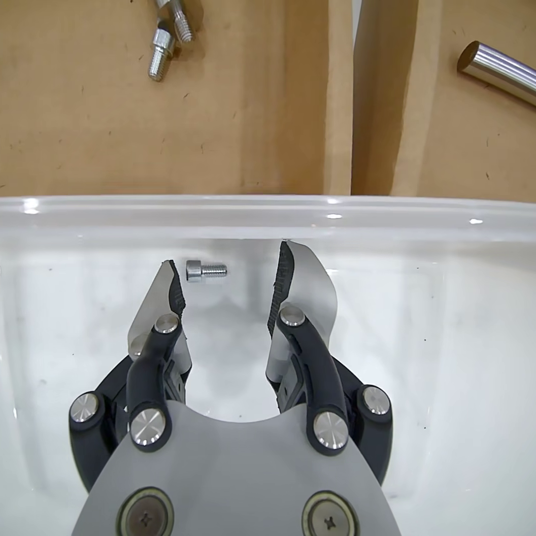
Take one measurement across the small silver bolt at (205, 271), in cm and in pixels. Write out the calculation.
True size ≈ 2.3 cm
Edge pixels: (186, 271), (227, 271)
Size in pixels = 227 − 186 = 41 px
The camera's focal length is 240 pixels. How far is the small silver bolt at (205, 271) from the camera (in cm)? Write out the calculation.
Distance from the camera = focal length × true size / size in pixels = 240 × 2.3 / 41 = 13.5 cm
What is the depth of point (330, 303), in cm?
9.1
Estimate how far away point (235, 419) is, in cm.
14.6
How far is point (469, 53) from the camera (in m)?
0.118
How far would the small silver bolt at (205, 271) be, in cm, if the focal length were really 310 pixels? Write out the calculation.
Distance from the camera = focal length × true size / size in pixels = 310 × 2.3 / 41 = 17.4 cm
